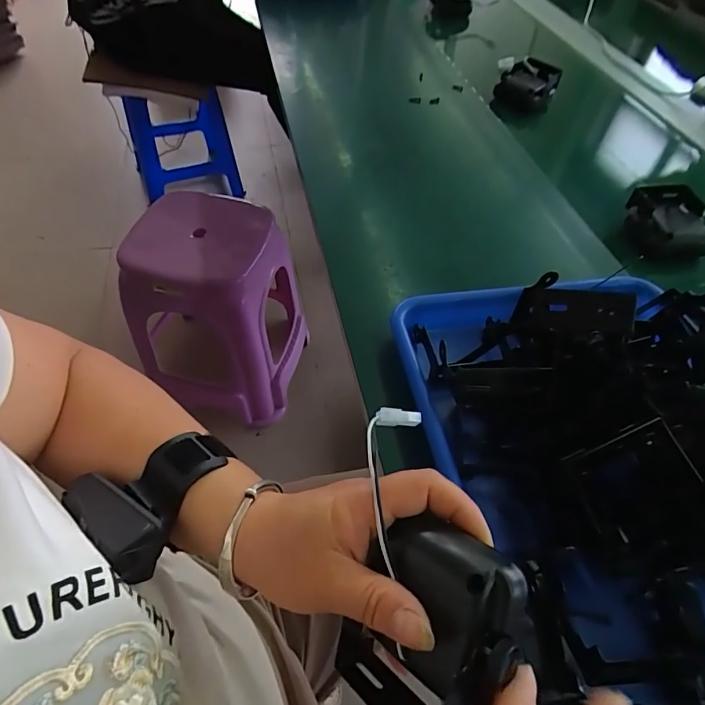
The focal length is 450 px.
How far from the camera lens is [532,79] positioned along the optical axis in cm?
68.7

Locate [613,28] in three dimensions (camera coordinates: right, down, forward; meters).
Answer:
(0.707, -0.878, 1.218)

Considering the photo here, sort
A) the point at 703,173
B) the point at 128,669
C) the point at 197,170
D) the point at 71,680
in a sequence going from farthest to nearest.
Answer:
the point at 197,170 → the point at 703,173 → the point at 128,669 → the point at 71,680

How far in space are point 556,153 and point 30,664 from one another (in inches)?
69.36

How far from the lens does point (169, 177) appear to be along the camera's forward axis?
5.541 feet

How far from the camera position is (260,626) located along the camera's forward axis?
376 mm

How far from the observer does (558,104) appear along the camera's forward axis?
4.122 feet

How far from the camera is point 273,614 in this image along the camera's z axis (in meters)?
0.395

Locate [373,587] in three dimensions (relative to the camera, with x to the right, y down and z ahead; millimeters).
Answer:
(9, 103, 197)

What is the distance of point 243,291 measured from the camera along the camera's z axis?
0.882 m

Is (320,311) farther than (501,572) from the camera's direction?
Yes

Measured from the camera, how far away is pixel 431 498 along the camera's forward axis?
0.215 meters

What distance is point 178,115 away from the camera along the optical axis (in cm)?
168.0

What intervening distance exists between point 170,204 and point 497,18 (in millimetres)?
792

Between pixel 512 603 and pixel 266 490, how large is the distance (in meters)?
0.137

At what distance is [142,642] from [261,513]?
0.072 meters

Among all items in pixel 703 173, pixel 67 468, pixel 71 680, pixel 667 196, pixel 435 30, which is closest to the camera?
pixel 71 680

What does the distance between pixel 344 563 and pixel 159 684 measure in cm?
9.6

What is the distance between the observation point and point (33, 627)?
16.1 cm

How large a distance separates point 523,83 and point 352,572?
2.379ft

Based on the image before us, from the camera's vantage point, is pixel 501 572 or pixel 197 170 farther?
pixel 197 170

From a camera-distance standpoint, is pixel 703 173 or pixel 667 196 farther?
pixel 703 173

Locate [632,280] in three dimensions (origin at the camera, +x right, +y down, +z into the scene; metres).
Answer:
(0.248, -0.063, 0.399)
